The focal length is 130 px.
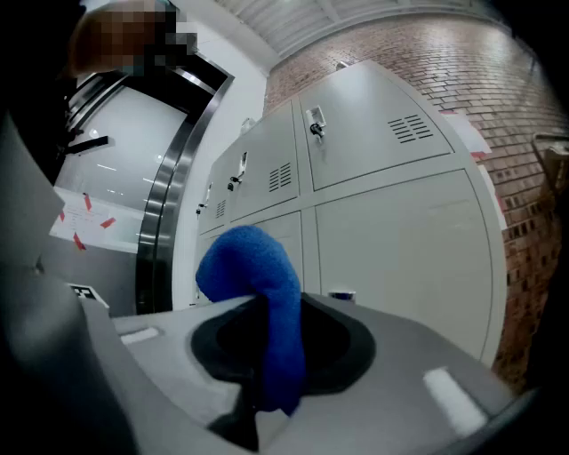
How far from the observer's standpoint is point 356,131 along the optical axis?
0.703 feet

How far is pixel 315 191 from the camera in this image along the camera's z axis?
0.251m

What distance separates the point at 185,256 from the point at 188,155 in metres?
0.569

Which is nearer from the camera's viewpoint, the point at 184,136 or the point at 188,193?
the point at 188,193

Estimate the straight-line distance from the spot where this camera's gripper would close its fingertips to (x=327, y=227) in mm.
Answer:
146

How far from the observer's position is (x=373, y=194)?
18.3 centimetres

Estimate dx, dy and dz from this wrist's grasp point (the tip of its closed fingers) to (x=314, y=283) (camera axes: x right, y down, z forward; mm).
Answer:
(55, 42, 107)

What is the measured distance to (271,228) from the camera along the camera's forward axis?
0.297 m

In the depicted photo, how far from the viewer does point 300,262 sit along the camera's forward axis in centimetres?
23.8

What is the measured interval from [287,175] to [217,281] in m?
0.270

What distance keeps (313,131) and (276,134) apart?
0.181 metres

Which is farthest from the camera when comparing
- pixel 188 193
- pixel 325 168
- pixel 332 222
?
pixel 188 193

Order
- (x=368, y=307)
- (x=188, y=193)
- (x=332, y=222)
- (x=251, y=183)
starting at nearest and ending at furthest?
(x=368, y=307) < (x=332, y=222) < (x=251, y=183) < (x=188, y=193)

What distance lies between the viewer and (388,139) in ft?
0.577

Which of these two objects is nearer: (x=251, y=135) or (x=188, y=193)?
(x=251, y=135)

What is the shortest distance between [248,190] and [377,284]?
384 mm

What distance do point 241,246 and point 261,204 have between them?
0.835 ft

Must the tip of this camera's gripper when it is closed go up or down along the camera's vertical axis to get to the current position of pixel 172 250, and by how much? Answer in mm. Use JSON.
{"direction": "down", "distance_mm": 56}

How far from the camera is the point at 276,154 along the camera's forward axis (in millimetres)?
345

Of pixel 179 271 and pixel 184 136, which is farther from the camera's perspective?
pixel 184 136

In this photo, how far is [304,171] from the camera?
0.274 m

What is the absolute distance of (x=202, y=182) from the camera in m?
0.670

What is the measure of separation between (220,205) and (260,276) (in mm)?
484

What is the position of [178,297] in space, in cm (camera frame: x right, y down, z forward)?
(-50.1, 32.9, 48.6)

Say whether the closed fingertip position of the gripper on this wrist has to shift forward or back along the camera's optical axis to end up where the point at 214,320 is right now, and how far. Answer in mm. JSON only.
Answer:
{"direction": "back", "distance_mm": 51}

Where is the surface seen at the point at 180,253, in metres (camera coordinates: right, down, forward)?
(-0.508, 0.129, 0.543)

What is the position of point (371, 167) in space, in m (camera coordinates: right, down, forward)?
(0.142, -0.099, 0.190)
